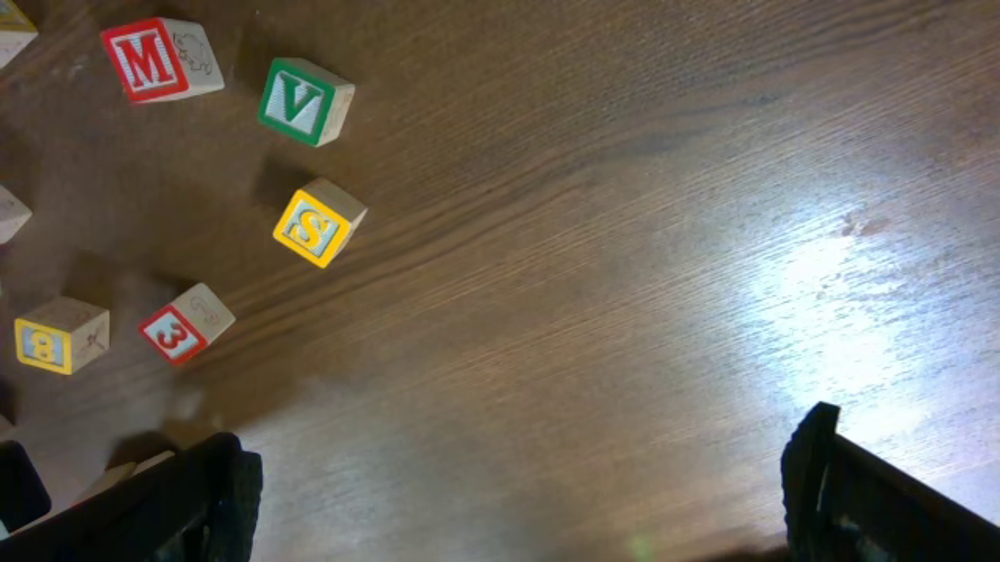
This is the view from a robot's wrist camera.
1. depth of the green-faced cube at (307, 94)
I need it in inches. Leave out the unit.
8.9
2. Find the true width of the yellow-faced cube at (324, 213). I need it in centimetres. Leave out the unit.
3.2
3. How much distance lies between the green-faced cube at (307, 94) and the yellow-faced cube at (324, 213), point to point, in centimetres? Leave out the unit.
5.5
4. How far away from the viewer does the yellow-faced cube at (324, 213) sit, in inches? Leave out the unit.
9.7
